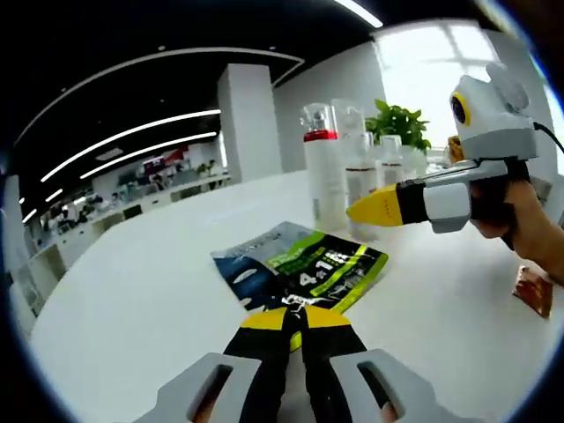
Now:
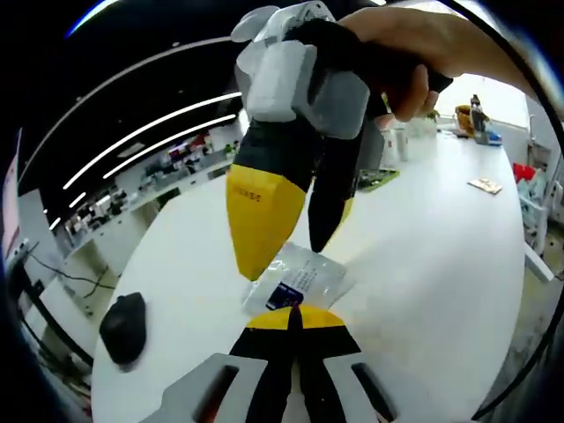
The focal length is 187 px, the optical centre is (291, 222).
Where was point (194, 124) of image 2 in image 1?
[175, 137]
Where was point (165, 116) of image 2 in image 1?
[147, 124]
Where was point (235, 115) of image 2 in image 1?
[216, 133]
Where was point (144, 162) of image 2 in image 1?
[121, 169]
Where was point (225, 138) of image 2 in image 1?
[202, 156]
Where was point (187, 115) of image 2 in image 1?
[169, 125]
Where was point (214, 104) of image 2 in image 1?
[196, 118]
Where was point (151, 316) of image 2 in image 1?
out of view
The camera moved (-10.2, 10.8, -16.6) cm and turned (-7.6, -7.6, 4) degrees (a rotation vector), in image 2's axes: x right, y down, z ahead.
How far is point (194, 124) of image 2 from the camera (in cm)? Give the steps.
In image 1: (175, 137)
Lens distortion: too large to triangulate
Estimated depth: about 392.6 cm
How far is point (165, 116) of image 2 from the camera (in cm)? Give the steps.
In image 1: (147, 124)
Lens distortion: too large to triangulate
Estimated depth: about 328.1 cm
